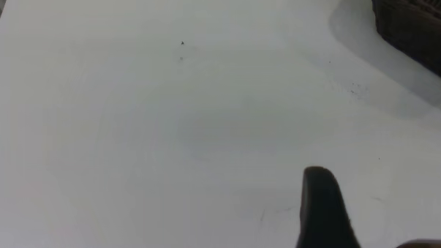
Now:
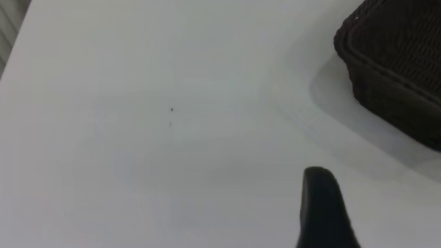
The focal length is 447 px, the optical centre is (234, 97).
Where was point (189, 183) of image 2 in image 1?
[201, 119]
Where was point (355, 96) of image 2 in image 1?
[377, 31]
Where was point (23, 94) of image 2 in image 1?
[25, 24]
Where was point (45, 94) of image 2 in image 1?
[49, 25]
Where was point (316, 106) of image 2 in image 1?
[335, 41]
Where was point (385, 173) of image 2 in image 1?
[406, 111]
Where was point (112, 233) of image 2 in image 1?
[122, 166]
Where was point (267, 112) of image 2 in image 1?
[282, 46]
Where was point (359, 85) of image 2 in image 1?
[383, 17]
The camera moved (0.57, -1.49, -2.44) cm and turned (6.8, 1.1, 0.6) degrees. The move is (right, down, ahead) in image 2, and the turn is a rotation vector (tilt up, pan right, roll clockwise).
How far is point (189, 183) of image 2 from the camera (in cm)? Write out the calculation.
In image 1: (201, 119)
Lens distortion: small
With the camera's turn undone = (201, 119) rotated by (-6.8, -1.1, -0.6) degrees = (192, 173)
Parallax in y = 173 - 183 = -10 px
Pixels from centre = 173 - 97 = 76 px
Depth = (focal length × move down - pixels from centre × move ahead) / parallax = (447 × (-1.49) - 76 × (-2.44)) / (-10) = (-666.03 - (-185.44)) / (-10) = -480.59 / (-10) = 48.1 cm
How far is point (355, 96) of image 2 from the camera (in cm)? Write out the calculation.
In image 1: (377, 31)
Lens distortion: small
With the camera's turn undone = (377, 31) rotated by (-6.8, -1.1, -0.6) degrees = (366, 83)
Parallax in y = 83 - 96 = -13 px
Pixels from centre = 83 - 97 = -14 px
Depth = (focal length × move down - pixels from centre × move ahead) / parallax = (447 × (-1.49) - (-14) × (-2.44)) / (-13) = (-666.03 - 34.16) / (-13) = -700.19 / (-13) = 53.9 cm
